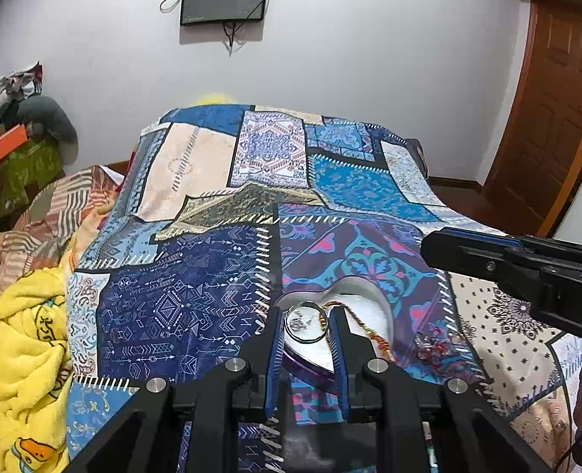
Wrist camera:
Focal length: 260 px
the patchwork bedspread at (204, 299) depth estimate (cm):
23
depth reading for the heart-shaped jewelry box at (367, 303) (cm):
21
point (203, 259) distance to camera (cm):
26
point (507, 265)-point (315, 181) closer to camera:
point (507, 265)
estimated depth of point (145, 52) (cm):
94
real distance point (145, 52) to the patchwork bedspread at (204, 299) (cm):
140
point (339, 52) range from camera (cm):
114
